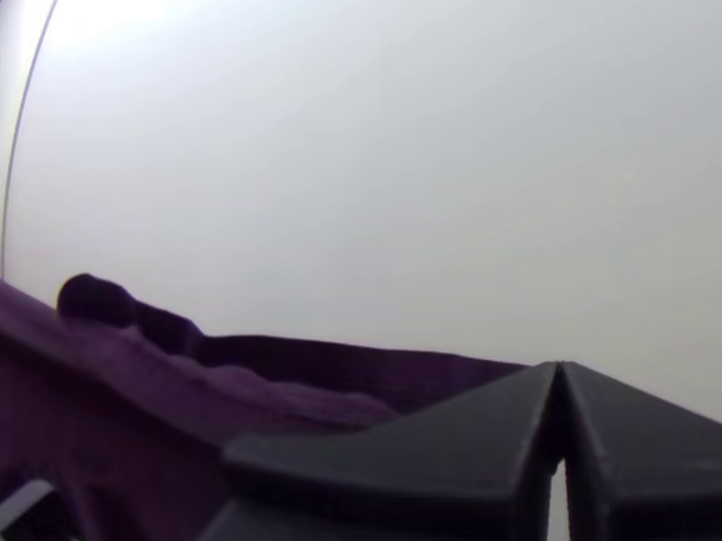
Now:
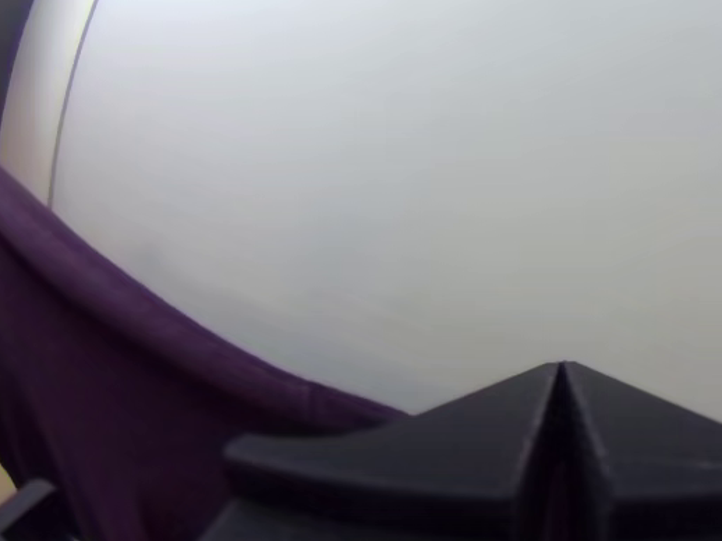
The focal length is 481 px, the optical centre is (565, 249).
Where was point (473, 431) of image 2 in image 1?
on the gripper
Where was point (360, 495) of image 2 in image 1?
on the gripper
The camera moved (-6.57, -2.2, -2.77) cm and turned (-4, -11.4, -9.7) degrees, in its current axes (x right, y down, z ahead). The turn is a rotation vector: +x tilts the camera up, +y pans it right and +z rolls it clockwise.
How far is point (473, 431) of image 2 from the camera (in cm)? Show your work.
In image 1: it moves with the camera, so can't triangulate
Depth by eye ≈ 5.7 cm
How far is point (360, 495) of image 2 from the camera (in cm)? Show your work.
In image 1: it moves with the camera, so can't triangulate
Depth by eye ≈ 3.7 cm
